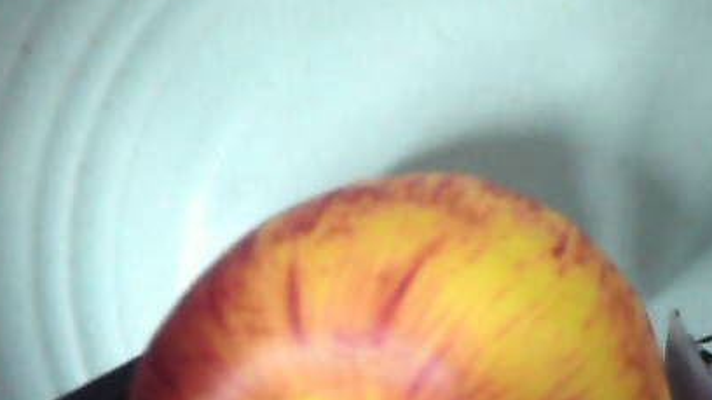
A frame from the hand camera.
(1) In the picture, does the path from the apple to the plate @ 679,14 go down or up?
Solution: Up.
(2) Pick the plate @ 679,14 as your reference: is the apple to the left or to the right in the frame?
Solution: Left.
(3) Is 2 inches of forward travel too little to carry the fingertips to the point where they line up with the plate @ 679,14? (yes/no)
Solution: No.
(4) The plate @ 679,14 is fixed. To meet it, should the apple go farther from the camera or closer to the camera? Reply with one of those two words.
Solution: Farther.
